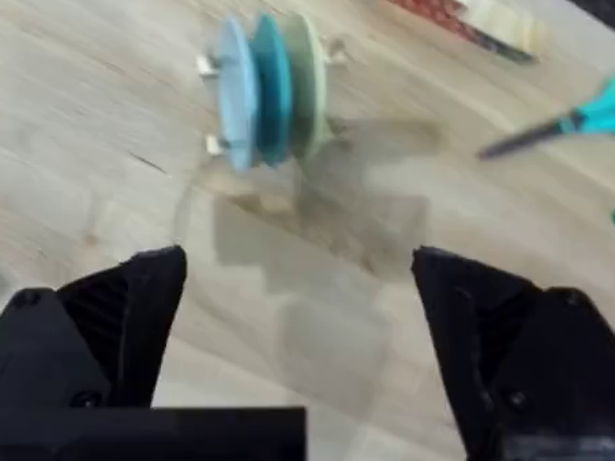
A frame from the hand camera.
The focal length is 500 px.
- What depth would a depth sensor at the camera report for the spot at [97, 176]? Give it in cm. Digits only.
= 43.0
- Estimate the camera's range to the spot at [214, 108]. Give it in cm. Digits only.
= 43.7
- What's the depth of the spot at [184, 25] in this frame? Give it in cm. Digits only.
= 42.4
